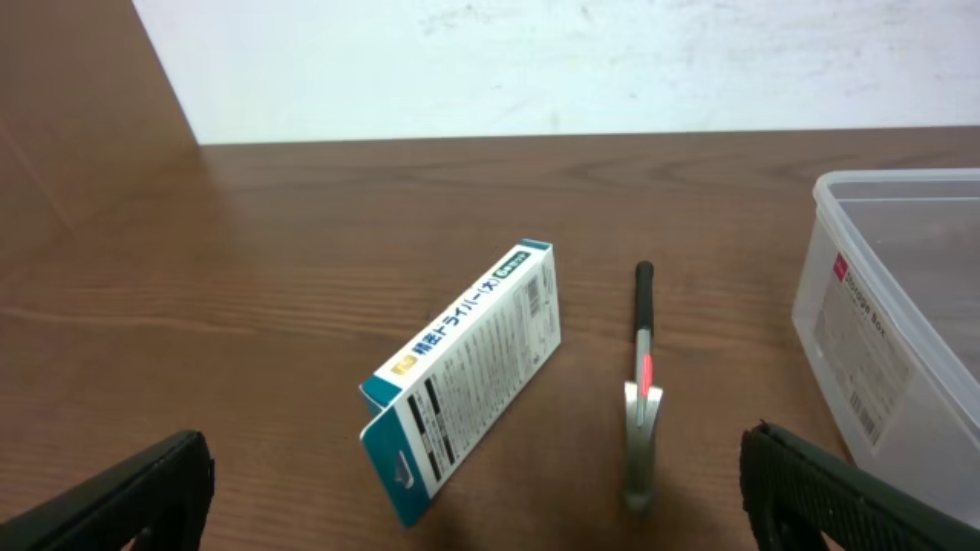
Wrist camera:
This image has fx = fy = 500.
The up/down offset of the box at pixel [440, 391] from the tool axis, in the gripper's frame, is 8 centimeters down.
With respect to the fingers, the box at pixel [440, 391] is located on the left.
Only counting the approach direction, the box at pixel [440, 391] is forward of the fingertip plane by 11 centimeters.
